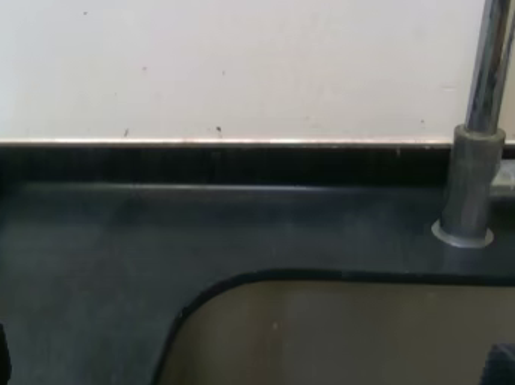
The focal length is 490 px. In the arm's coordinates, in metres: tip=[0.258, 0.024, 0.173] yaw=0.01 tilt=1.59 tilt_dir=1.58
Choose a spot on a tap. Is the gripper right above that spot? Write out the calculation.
Tap: at (490, 91)
Where the gripper would land: below the image
Error right in the image ~ 0.174 m
Error up in the image ~ 0.285 m
Image right, in the arm's axes = (cos(yaw), sin(yaw)) = (cos(0.01), sin(0.01)) = (1.000, 0.010)
Image up, in the arm's axes = (-sin(yaw), cos(yaw)) = (-0.010, 1.000)
Move = error right * image right + error up * image up = 0.174 * (1.000, 0.010) + 0.285 * (-0.010, 1.000) = (0.171, 0.287) m
New position = tip + move = (0.258, 0.024) + (0.171, 0.287) = (0.429, 0.311) m
Length of the move = sqrt(0.171**2 + 0.287**2) = 0.334 m
Lined up (within 0.02 m)? 0.334 >= 0.02, so no
